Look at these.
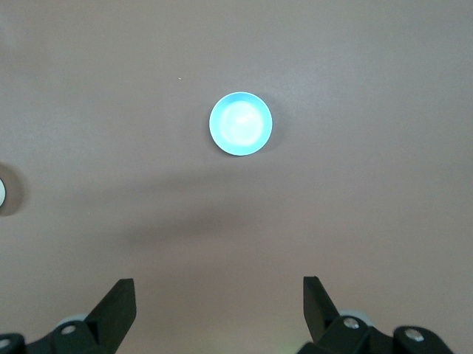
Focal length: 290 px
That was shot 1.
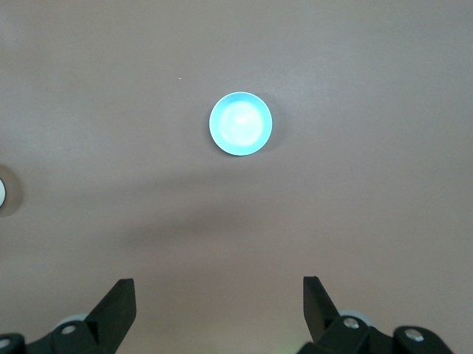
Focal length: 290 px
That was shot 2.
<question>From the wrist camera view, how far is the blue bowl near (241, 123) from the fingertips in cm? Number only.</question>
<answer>45.0</answer>
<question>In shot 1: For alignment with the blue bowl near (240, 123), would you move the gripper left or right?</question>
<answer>right</answer>
